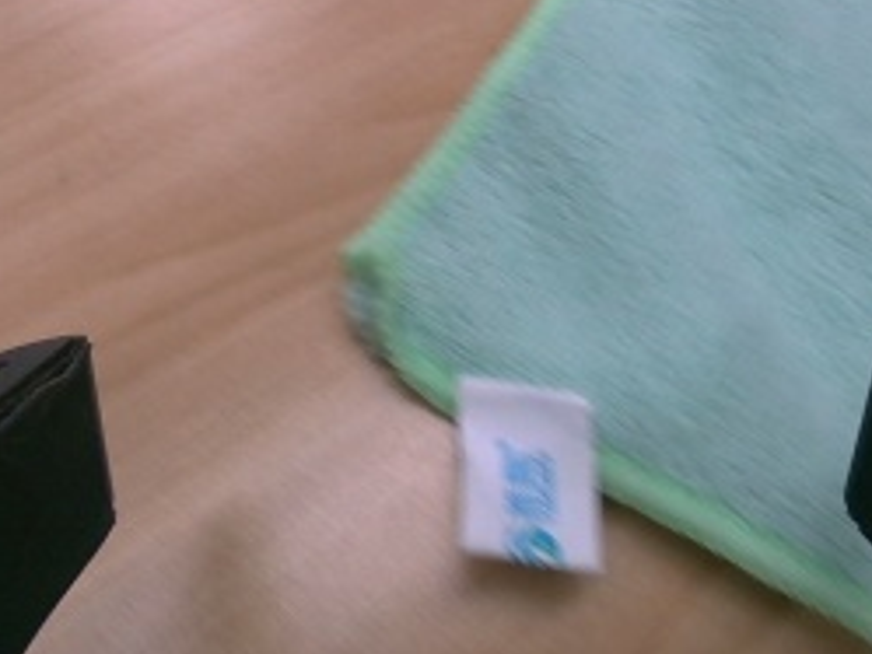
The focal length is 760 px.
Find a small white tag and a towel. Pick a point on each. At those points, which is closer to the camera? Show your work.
Small white tag: pixel (530, 522), depth ≈ 12.0 cm
Towel: pixel (789, 155), depth ≈ 15.1 cm
Compare the depths: 12.0 < 15.1
Closer to the camera: small white tag
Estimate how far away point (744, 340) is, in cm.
13.4
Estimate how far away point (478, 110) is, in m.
0.156
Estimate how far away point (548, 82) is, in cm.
15.9
